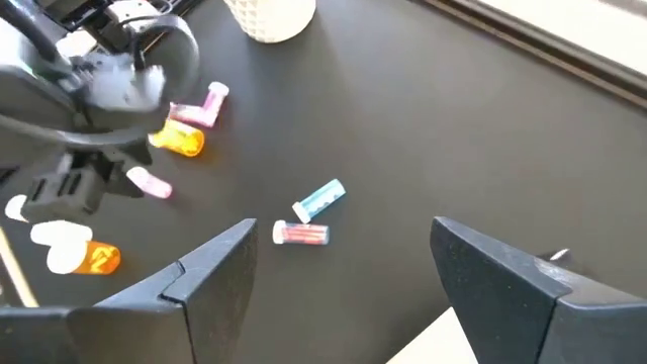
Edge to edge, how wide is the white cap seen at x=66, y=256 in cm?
4.6
